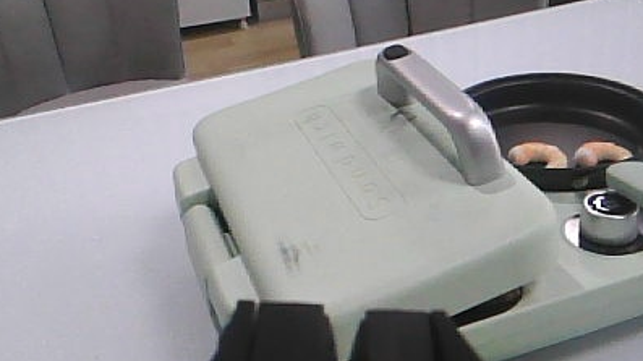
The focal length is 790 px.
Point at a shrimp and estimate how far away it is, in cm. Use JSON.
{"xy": [595, 152], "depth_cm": 56.6}
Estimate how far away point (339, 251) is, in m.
0.42
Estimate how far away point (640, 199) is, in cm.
45.6
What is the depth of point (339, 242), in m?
0.43
